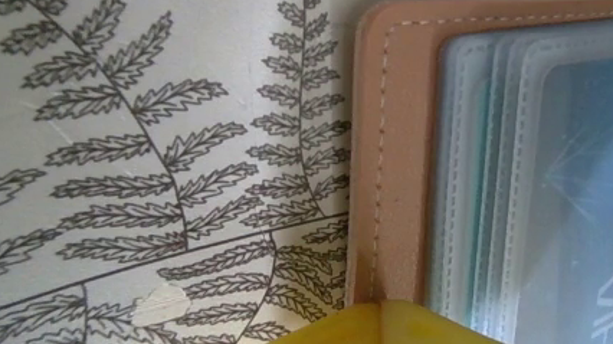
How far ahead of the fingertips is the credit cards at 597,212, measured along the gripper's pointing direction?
18 millimetres
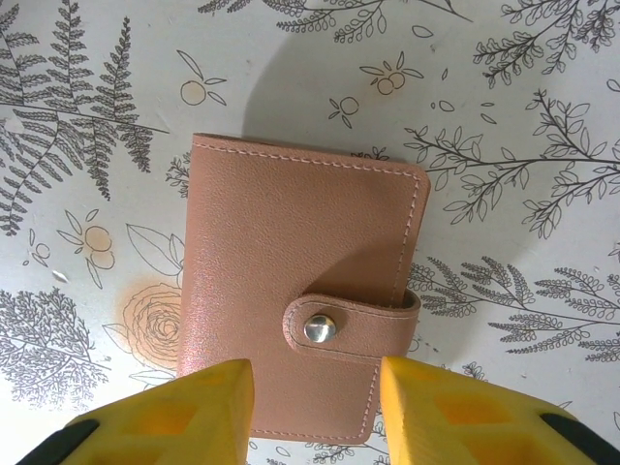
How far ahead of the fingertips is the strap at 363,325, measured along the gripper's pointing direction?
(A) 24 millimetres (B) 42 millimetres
A
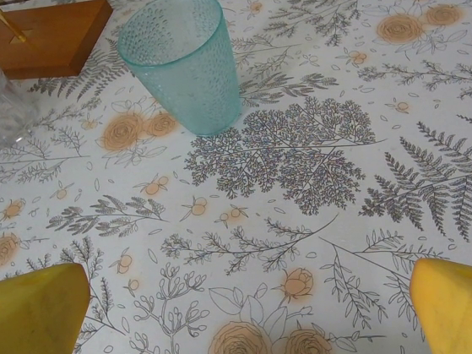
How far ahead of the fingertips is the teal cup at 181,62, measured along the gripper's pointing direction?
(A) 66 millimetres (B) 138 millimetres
B
